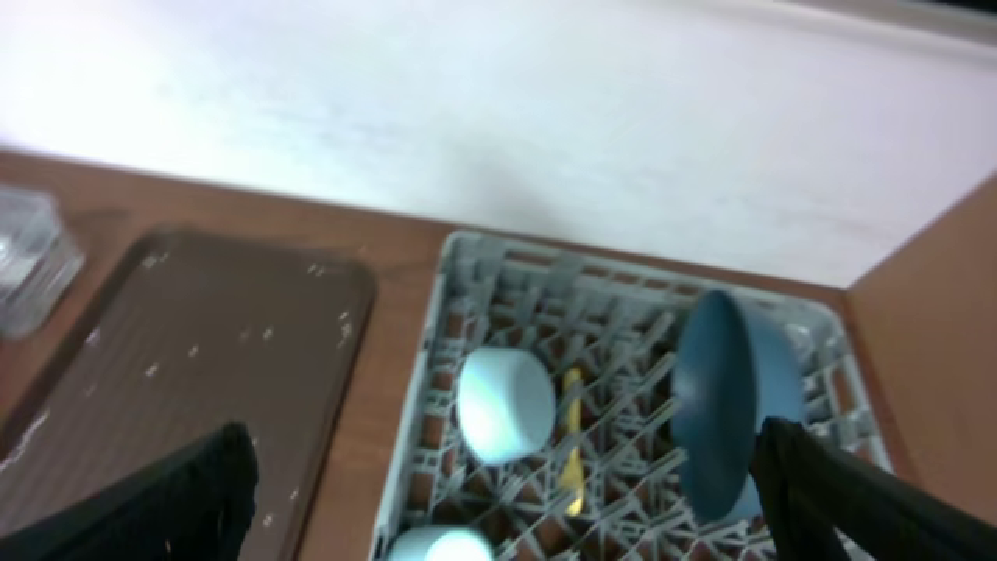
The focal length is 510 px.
Along the tool axis, the cup at (507,407) sits beyond the tool tip by 0.298 metres.
Aligning the TCP with the cup at (507,407) requires a shift to the right.
